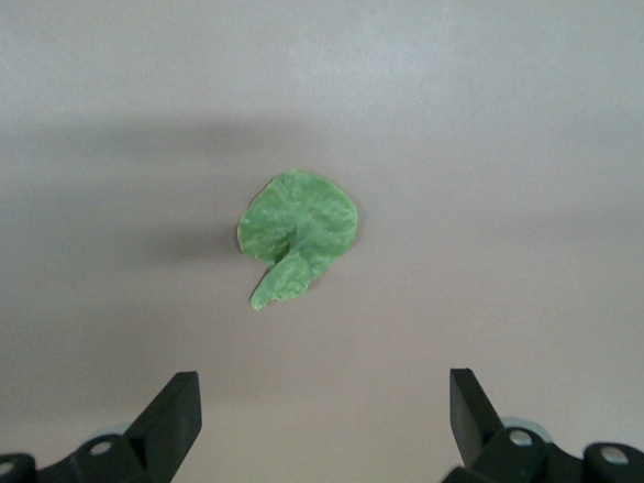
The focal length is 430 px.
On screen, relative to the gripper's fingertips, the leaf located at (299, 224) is higher.
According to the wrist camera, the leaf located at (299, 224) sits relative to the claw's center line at 0.026 metres up.
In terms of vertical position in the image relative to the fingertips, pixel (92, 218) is further up.
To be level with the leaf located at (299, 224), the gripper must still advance 0.256 metres.
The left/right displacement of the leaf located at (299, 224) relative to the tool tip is 0.040 metres to the left.
